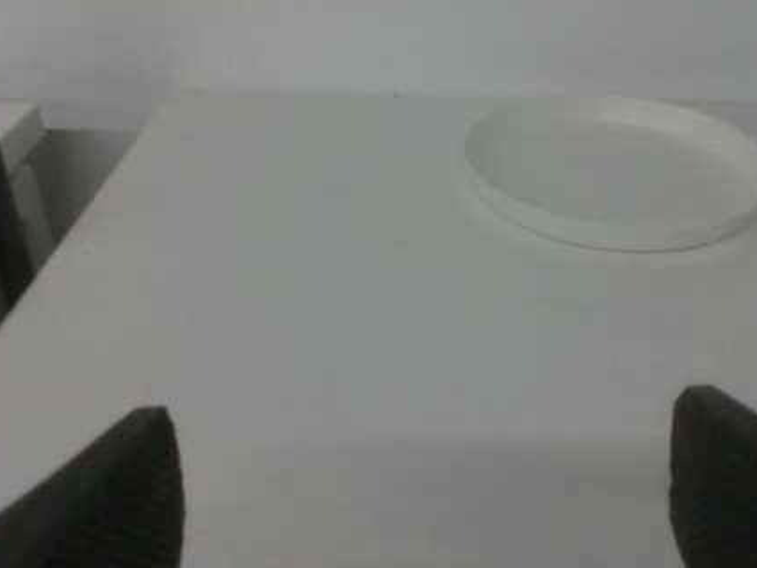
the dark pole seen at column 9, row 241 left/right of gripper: left
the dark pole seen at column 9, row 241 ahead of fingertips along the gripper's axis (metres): 0.312
